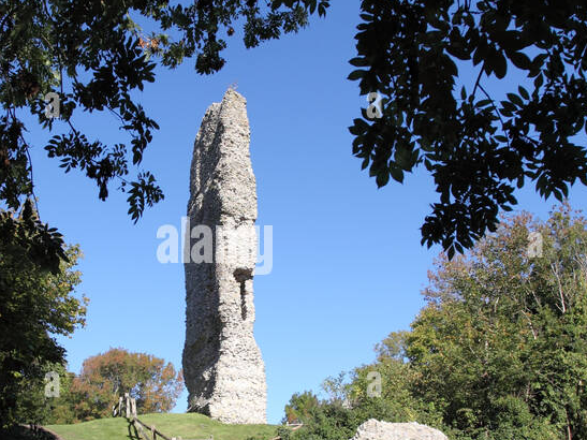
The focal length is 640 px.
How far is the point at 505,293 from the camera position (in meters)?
38.0

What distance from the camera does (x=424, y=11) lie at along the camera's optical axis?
4948 mm

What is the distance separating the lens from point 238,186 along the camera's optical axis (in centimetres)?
3627

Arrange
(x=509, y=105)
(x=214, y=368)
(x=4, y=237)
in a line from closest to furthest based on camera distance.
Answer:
(x=509, y=105) < (x=4, y=237) < (x=214, y=368)

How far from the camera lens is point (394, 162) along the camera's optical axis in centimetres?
513

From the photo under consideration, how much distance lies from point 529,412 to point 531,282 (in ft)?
45.5

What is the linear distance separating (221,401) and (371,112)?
29.7 metres

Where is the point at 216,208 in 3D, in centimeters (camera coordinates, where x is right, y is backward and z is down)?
(-450, -3637, -54)

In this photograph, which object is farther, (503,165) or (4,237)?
(4,237)

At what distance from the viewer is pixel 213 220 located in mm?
36609

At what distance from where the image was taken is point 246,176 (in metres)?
36.7

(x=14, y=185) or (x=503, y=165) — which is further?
(x=14, y=185)

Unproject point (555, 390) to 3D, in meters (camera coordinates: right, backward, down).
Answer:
(10.24, -26.15, 6.85)

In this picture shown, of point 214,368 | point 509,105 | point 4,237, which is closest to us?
point 509,105

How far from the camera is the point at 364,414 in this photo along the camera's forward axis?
22.6 metres

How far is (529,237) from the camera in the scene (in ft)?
126

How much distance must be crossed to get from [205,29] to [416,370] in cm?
2638

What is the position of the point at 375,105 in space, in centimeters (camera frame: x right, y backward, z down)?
(58, -505, -83)

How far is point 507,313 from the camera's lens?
3619 cm

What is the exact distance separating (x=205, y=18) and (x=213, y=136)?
30.9 metres

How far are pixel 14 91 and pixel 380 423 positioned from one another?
14008 millimetres

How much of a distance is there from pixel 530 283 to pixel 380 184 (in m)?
35.3

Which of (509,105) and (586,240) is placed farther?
(586,240)
